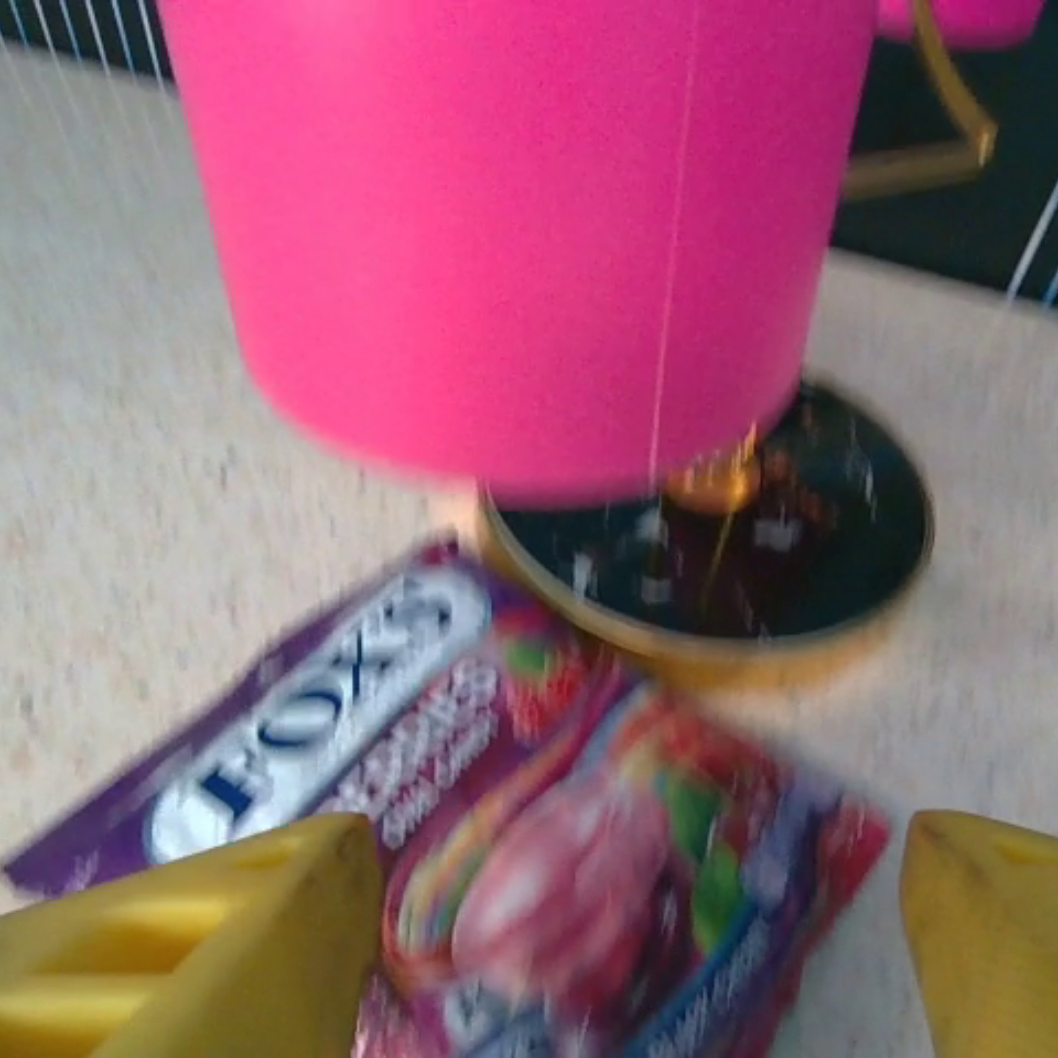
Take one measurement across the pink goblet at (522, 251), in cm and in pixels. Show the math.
Physical size ≈ 6.9 cm
Opposite edges: (219, 251), (823, 251)
Size in the image = 823 − 219 = 604 px
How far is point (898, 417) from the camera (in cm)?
35.6
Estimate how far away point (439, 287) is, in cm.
8.3
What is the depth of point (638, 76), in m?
0.071
